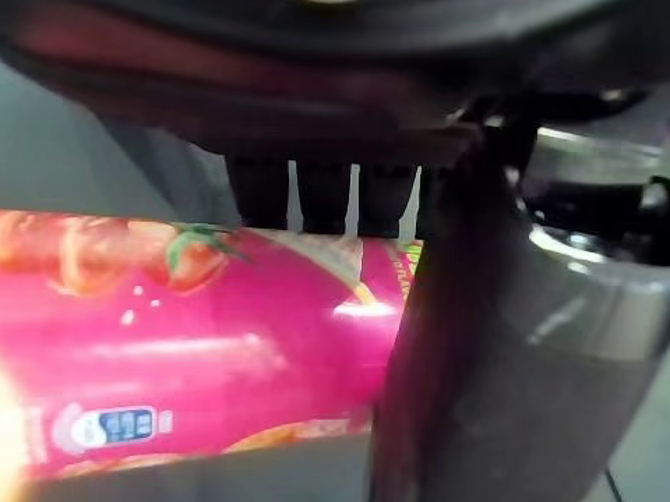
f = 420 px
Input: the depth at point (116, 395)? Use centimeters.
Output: Looks like 10.0 cm.
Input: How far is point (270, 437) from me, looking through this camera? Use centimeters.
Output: 10.9 cm, roughly.
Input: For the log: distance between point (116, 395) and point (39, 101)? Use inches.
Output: About 6.1 in, straight-line.
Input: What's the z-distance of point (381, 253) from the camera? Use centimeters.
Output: I'd estimate 12.3 cm.
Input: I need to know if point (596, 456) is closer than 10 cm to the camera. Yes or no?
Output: yes
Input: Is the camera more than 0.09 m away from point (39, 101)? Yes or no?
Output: yes
